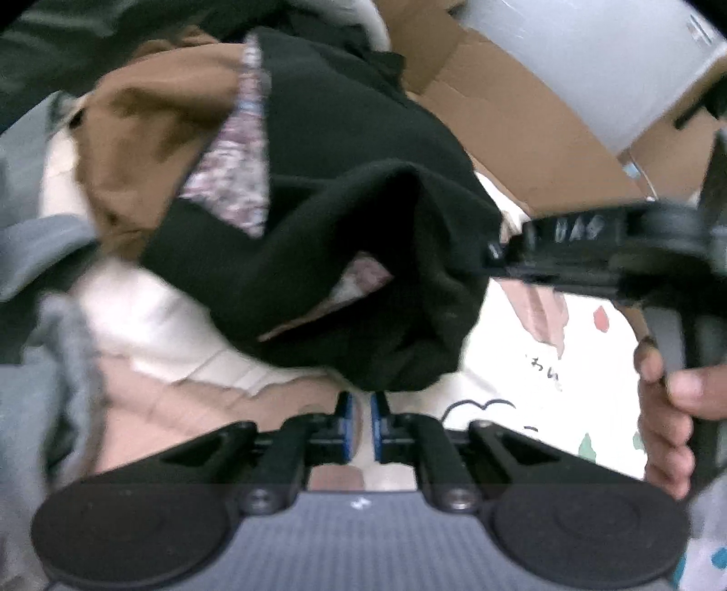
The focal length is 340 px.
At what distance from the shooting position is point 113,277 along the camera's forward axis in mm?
190

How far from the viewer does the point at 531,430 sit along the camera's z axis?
1.003 feet

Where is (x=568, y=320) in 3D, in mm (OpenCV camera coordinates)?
(323, 7, 451)

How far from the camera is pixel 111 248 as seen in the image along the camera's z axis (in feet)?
0.580

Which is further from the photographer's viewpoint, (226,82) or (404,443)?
(226,82)

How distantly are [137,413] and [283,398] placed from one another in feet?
0.329

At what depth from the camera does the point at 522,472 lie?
0.211ft

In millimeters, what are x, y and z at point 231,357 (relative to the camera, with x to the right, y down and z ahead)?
(-88, 28, 212)

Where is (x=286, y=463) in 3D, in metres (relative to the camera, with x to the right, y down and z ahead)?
(-0.018, 0.034, 0.071)

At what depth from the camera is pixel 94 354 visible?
165 millimetres

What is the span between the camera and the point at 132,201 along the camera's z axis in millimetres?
189

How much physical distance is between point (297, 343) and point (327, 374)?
0.056 metres

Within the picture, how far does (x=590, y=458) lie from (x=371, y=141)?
448 millimetres

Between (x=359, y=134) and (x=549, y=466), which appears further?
(x=359, y=134)

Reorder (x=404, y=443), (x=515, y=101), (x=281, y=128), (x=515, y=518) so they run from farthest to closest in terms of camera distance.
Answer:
1. (x=515, y=101)
2. (x=281, y=128)
3. (x=404, y=443)
4. (x=515, y=518)

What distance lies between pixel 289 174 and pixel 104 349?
0.167 metres

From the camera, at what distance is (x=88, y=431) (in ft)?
0.457

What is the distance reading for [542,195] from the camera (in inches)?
22.77

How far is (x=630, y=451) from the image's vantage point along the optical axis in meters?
0.396

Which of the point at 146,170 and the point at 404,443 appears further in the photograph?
the point at 146,170

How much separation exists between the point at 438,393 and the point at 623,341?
54.2cm

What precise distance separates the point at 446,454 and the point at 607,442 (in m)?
0.480

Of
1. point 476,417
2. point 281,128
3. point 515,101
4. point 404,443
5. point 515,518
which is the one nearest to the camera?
point 515,518
